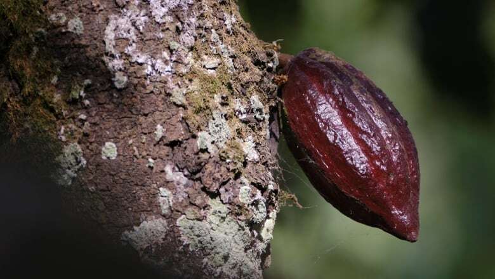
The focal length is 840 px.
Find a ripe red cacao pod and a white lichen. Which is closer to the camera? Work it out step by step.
Ripe red cacao pod: pixel (352, 143), depth ≈ 66.0 cm
White lichen: pixel (146, 235), depth ≈ 56.9 cm
Comparison: 56.9 < 66.0
Closer to the camera: white lichen
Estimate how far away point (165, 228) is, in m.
0.573
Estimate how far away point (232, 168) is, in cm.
60.0
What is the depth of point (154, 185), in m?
0.572
